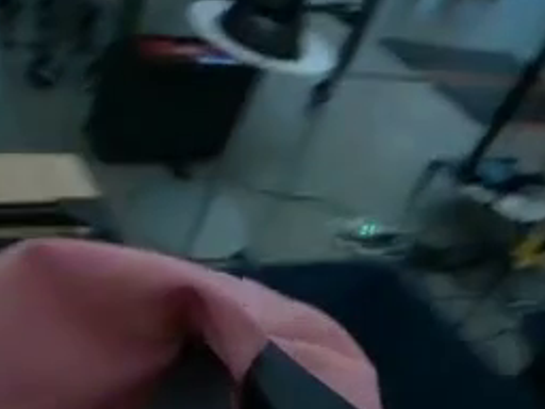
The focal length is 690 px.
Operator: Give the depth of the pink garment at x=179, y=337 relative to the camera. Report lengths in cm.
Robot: about 10.4 cm
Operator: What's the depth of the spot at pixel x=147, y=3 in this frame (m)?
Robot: about 2.367 m
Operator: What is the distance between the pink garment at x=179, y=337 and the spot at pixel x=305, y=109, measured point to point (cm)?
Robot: about 294.4 cm
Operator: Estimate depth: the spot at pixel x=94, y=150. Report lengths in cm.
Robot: about 218.4 cm
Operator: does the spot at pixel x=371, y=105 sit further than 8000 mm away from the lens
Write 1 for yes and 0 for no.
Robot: 0
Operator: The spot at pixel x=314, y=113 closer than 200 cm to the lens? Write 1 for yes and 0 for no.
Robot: 0
